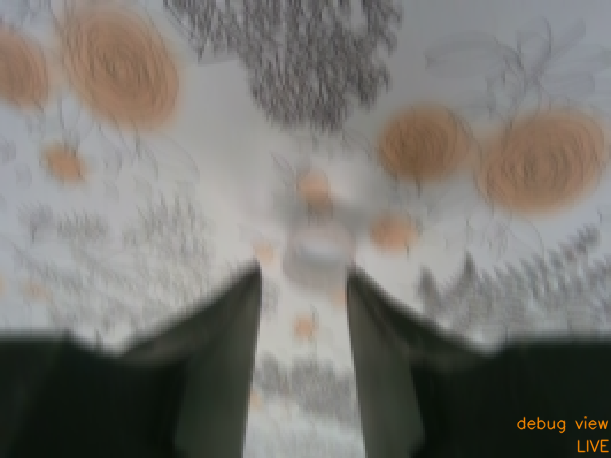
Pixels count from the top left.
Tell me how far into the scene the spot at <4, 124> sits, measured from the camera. 14.7 centimetres
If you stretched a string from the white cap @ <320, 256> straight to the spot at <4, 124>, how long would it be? 13.6 centimetres
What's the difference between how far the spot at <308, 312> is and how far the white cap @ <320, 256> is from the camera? 3.6 centimetres
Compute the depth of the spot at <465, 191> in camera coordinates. 13.7 centimetres
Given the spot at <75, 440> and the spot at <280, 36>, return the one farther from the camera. the spot at <280, 36>
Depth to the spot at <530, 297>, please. 16.6 centimetres
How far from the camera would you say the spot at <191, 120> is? 13.5 centimetres
